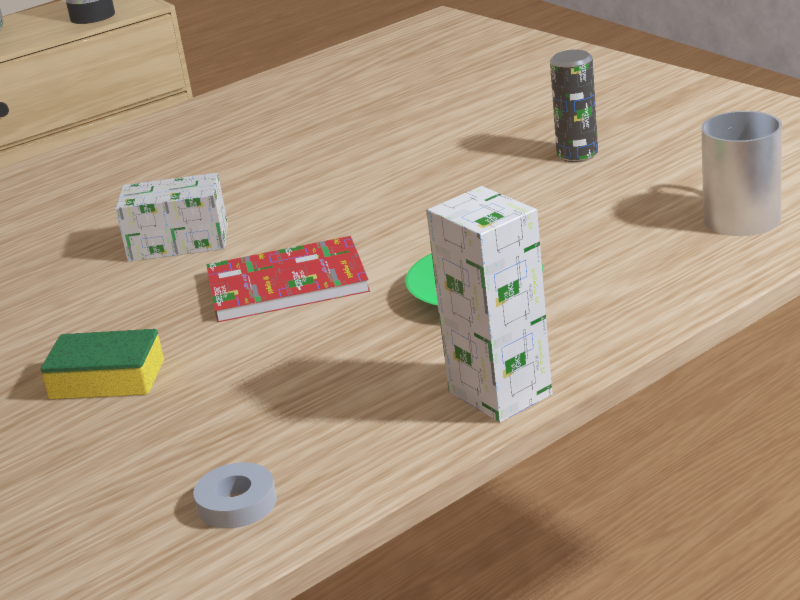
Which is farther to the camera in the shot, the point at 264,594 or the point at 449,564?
the point at 449,564

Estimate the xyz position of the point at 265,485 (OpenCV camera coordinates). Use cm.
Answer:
(-11.8, 16.3, 126.0)

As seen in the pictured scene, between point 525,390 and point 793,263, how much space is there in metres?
0.38

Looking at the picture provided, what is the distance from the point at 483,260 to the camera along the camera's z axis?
4.109 ft

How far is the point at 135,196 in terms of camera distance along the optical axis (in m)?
1.72

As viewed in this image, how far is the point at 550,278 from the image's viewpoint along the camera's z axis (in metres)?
1.57

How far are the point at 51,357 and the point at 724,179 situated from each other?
2.440 ft

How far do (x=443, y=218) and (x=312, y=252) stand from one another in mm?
404

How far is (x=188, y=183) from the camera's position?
5.687 ft

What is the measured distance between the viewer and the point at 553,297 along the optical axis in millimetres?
1529

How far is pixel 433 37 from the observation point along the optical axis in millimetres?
2320

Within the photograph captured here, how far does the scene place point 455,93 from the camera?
2.09 m

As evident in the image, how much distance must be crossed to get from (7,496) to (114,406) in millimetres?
157

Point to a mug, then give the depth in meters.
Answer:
[742,172], 1.561 meters

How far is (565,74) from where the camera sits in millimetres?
1767

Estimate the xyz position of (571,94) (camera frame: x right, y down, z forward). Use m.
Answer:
(0.212, -0.254, 1.778)

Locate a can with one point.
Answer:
(574, 105)

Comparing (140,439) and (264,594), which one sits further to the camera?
(140,439)
